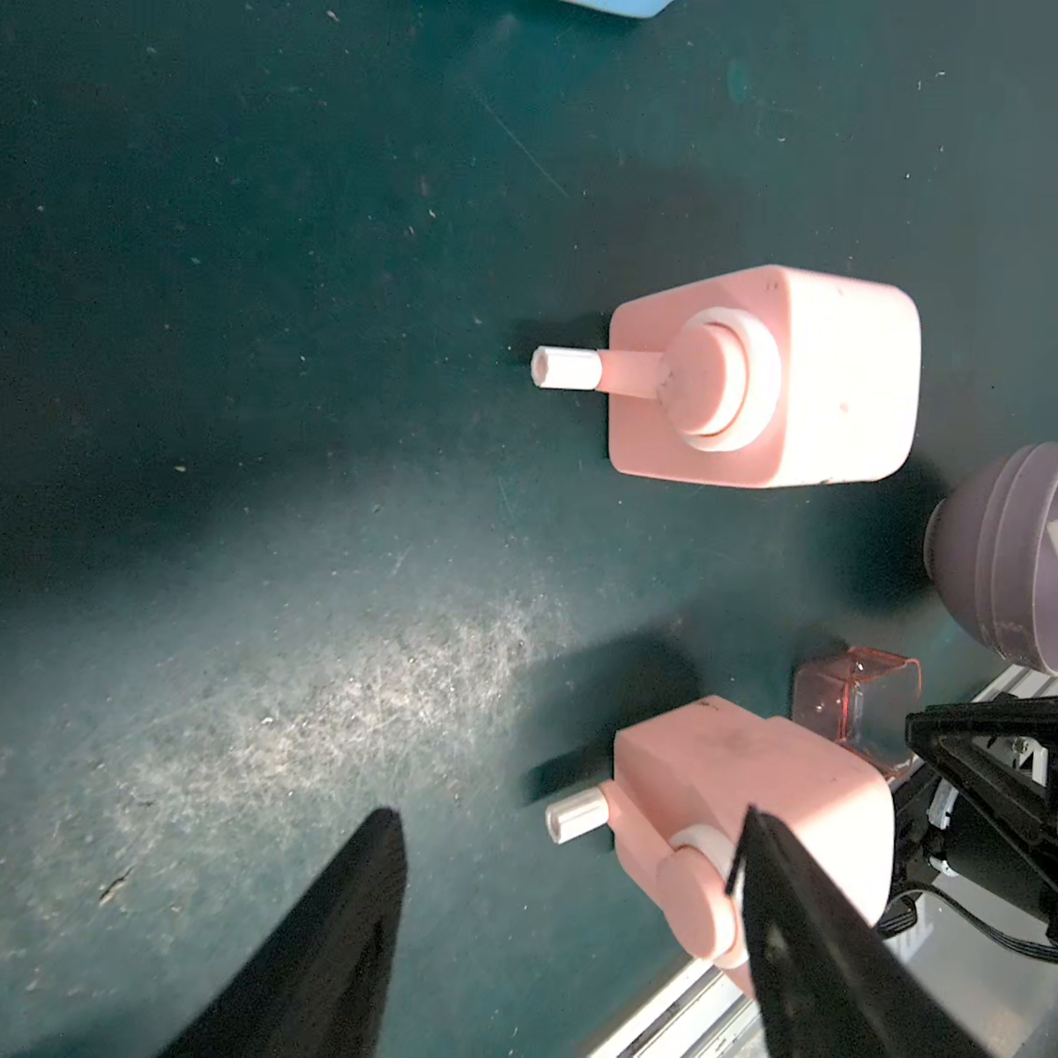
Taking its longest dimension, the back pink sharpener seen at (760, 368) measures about 11.1 centimetres.
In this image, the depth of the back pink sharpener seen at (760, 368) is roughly 13.9 centimetres.
